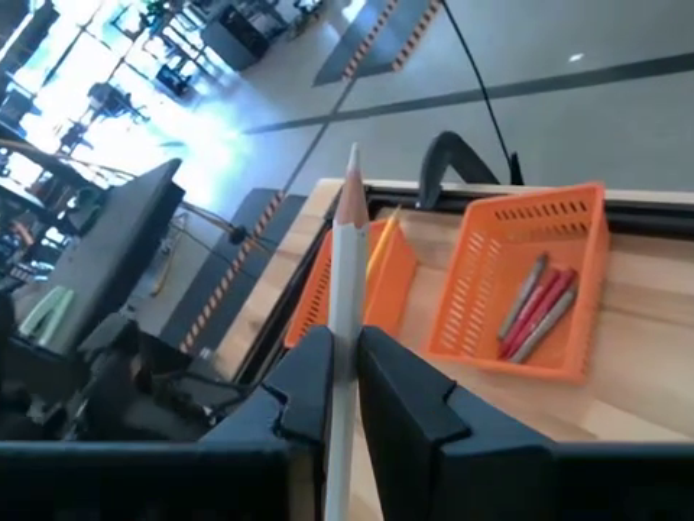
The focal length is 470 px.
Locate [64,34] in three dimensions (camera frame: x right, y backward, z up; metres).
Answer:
(-2.531, -3.964, 2.030)

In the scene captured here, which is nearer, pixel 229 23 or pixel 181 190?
pixel 181 190

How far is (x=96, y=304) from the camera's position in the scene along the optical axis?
81.4cm

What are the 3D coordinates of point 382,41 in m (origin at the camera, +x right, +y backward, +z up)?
(0.216, -2.983, 1.380)

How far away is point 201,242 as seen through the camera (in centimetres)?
321.2

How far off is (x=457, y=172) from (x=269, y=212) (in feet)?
7.554

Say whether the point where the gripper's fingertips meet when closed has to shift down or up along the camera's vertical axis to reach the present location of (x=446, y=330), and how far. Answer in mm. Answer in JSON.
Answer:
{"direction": "down", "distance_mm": 39}

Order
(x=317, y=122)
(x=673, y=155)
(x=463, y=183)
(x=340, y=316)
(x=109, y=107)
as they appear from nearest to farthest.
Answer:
(x=340, y=316) < (x=463, y=183) < (x=673, y=155) < (x=317, y=122) < (x=109, y=107)

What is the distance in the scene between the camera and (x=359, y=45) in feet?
10.396

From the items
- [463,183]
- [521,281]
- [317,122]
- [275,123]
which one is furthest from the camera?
[275,123]

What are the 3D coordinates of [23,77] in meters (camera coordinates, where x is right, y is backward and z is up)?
(-2.839, -3.855, 1.611)

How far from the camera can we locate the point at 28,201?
961 millimetres

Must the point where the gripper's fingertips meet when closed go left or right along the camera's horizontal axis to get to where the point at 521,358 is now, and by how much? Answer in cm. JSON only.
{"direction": "right", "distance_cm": 13.7}

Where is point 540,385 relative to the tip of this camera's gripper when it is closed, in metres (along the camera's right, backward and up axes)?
(0.146, -0.263, -0.077)

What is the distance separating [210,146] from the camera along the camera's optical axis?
4.351 metres

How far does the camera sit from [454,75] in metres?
2.243

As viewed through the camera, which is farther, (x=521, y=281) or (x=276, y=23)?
(x=276, y=23)

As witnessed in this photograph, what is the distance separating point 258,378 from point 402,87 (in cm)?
223.3

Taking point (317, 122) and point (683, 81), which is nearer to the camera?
point (683, 81)

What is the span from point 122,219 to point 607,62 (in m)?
1.620

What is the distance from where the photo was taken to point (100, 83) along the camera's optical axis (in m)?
4.214

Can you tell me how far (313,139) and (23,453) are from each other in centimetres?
298.1

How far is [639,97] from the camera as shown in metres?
1.488

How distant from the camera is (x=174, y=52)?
455.1 centimetres

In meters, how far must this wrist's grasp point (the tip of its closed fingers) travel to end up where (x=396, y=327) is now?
0.387

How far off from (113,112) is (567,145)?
418.5cm

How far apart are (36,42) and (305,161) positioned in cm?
298.5
